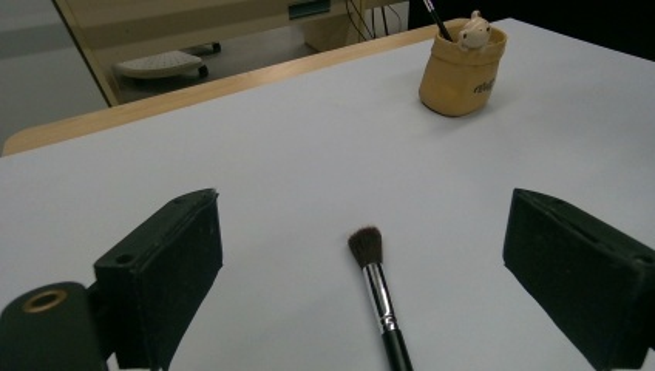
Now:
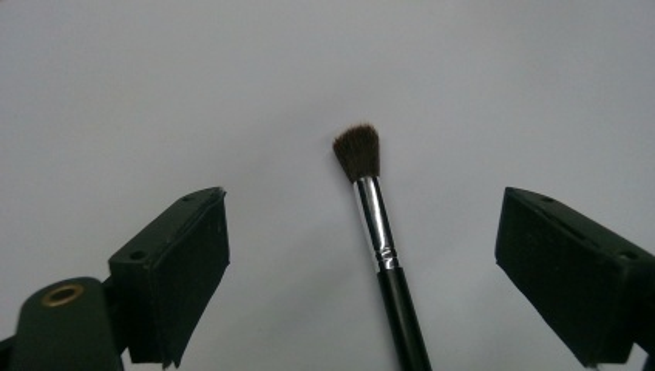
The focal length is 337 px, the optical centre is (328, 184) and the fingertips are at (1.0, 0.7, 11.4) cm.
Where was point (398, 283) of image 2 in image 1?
[398, 341]
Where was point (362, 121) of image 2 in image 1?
[369, 224]
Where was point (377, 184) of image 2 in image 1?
[381, 269]
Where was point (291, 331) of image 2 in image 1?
out of view
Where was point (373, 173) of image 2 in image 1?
[378, 261]
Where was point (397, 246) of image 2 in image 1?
[397, 315]
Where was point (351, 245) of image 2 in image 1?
[361, 316]
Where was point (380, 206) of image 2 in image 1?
[383, 283]
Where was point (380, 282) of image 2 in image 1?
[384, 341]
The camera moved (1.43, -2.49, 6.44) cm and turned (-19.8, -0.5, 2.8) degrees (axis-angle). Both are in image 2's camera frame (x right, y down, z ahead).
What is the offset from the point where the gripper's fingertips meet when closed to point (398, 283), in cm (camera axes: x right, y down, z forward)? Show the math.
Same point in image 1: (398, 341)
Lens distortion: small
Corrected for the turn = (398, 341) rotated by (19.8, 0.5, -2.8) degrees = (399, 211)
Shift in y = 211 - 283 = -72 px
Pixels from centre = 211 - 184 = 27 px
Depth = (focal length * move down - pixels from centre * move ahead) / shift = (337 * (-2.49) - 27 * 6.44) / (-72) = (-839.13 - 173.88) / (-72) = -1013.01 / (-72) = 14.1 cm
Right of the camera = (x - centre x) * depth / focal length = (398 - 328) * 14.1 / 337 = 2.9 cm
Down from the camera = (y - centre y) * depth / focal length = (283 - 184) * 14.1 / 337 = 4.1 cm
From the fingertips = (right, down, depth) - fingertips = (2.9, 4.1, 14.1) - (1.0, 0.7, 11.4) = (1.9, 3.4, 2.7) cm
Between the fingers? no
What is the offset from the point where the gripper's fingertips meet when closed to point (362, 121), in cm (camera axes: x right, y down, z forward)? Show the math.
Same point in image 1: (369, 224)
Lens distortion: small
Corrected for the turn = (369, 224) rotated by (19.8, 0.5, -2.8) degrees = (372, 104)
Shift in y = 104 - 121 = -17 px
Pixels from centre = 104 - 184 = -80 px
Depth = (focal length * move down - pixels from centre * move ahead) / shift = (337 * (-2.49) - (-80) * 6.44) / (-17) = (-839.13 - (-515.2)) / (-17) = -323.93 / (-17) = 19.1 cm
Right of the camera = (x - centre x) * depth / focal length = (362 - 328) * 19.1 / 337 = 1.9 cm
Down from the camera = (y - centre y) * depth / focal length = (121 - 184) * 19.1 / 337 = -3.6 cm
From the fingertips = (right, down, depth) - fingertips = (1.9, -3.6, 19.1) - (1.0, 0.7, 11.4) = (0.9, -4.3, 7.7) cm
Between the fingers? no
